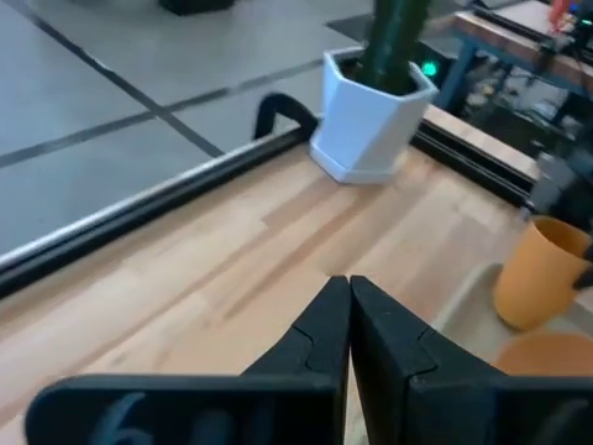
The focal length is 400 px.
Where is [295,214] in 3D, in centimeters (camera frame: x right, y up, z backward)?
(0.0, 1.0, -48.5)

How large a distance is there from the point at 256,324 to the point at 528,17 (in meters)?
1.856

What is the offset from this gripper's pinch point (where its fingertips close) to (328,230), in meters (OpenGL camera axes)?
(0.023, 0.011, -0.368)

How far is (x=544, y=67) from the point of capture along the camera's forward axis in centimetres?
135.3

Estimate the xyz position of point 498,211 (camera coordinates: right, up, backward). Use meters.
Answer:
(0.298, 0.016, -0.574)

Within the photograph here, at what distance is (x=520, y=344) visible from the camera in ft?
1.190

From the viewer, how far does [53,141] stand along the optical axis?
1.867m

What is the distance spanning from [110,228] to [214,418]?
1.313 feet

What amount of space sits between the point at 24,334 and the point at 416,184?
1.615 feet

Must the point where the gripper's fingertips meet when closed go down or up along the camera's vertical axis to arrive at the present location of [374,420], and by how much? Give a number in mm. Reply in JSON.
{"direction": "down", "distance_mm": 19}

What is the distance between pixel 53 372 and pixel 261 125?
43.7 cm

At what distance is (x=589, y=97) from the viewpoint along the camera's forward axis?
1.276 meters

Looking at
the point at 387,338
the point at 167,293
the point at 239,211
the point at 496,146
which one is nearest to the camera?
the point at 387,338

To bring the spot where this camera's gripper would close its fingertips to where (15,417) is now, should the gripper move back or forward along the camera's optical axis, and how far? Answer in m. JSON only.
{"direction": "forward", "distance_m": 0.171}

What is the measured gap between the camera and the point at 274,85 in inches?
107.22

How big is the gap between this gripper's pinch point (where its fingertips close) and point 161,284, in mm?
307

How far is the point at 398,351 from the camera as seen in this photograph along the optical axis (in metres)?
0.065

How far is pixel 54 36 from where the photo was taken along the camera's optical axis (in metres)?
2.591

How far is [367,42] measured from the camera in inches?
18.27

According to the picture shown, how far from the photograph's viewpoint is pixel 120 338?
13.14 inches

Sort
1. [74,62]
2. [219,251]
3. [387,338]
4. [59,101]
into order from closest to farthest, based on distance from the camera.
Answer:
[387,338]
[219,251]
[59,101]
[74,62]

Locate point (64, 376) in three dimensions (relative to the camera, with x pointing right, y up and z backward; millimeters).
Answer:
(-173, -115, -305)

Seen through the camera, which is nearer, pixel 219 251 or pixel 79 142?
pixel 219 251

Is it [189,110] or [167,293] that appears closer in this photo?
[167,293]

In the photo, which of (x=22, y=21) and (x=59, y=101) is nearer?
(x=59, y=101)

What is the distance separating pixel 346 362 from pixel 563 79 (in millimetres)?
1631

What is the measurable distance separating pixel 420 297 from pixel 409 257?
2.26 inches
